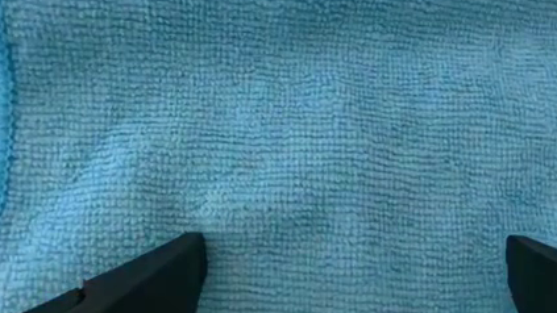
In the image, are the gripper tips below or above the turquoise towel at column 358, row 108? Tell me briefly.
The gripper tips appear below the turquoise towel at column 358, row 108 in the image.

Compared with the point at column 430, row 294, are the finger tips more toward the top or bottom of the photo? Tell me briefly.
The finger tips are nearer the top of the photo than the point at column 430, row 294.

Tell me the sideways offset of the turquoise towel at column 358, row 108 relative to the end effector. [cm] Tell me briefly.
About 0.1 cm right, I think.

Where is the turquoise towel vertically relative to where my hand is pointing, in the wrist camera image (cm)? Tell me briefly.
Roughly 3.4 cm up.

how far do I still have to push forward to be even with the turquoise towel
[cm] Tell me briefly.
1.9 cm forward.

